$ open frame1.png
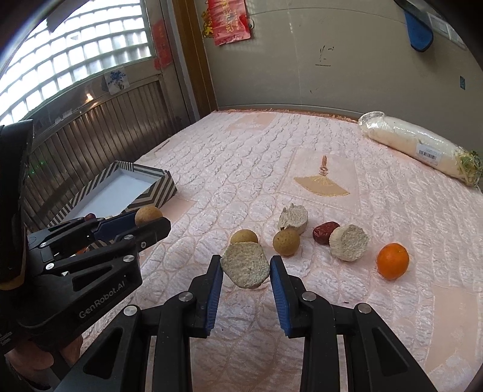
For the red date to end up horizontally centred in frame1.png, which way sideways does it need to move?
left
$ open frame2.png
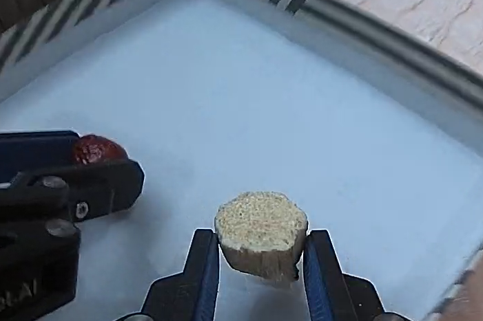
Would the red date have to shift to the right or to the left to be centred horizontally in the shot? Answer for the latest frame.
right
